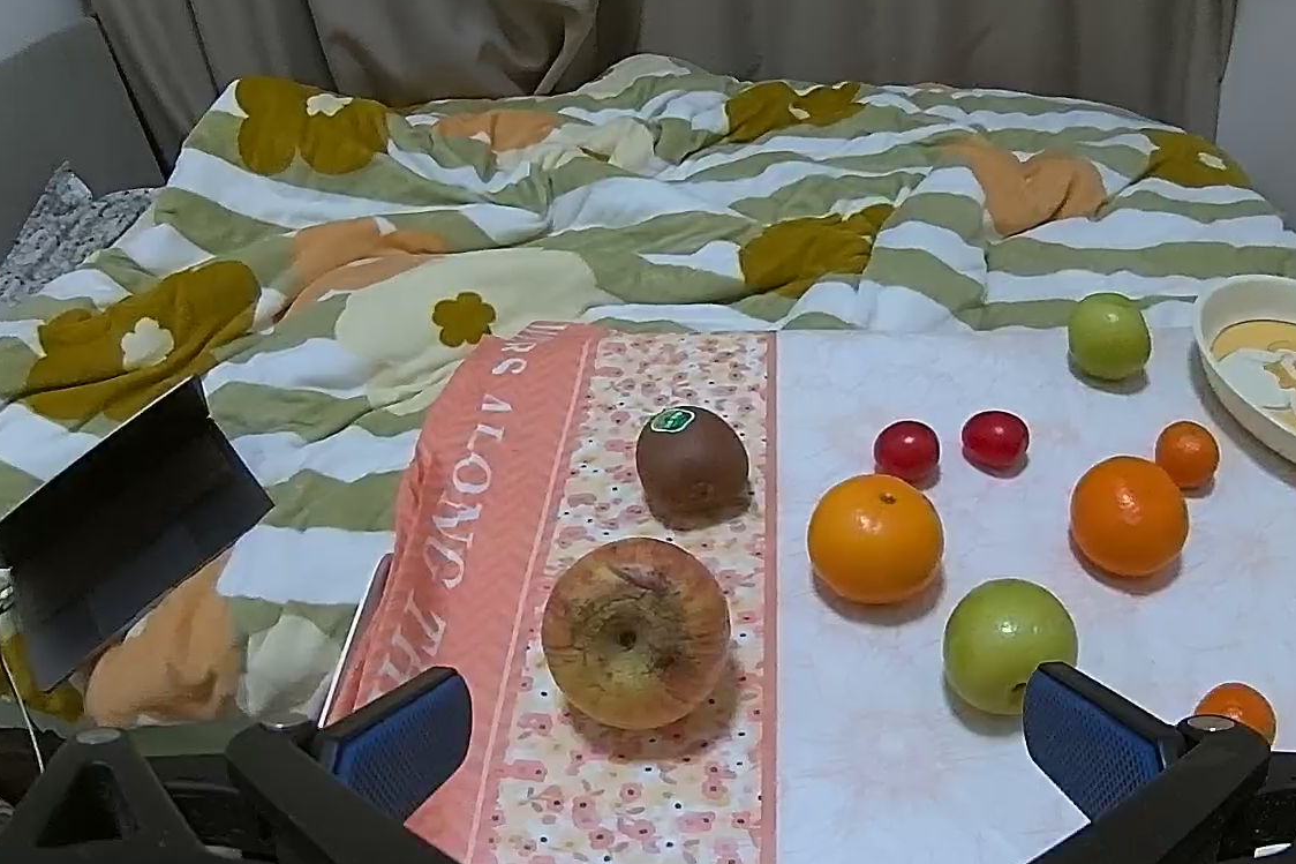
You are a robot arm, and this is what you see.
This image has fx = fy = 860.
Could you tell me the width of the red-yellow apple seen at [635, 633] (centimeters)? Approximately 7.0 cm.
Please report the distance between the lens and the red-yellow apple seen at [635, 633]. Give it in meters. Approximately 0.306 m.
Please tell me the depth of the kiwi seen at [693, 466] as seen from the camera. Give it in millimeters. Approximately 402 mm.
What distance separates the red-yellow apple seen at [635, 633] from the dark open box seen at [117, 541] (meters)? Approximately 0.695 m.
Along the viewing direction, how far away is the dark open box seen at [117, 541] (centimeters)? Approximately 68.3 cm.
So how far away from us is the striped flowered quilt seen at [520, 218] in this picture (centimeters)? Approximately 102.2 cm.
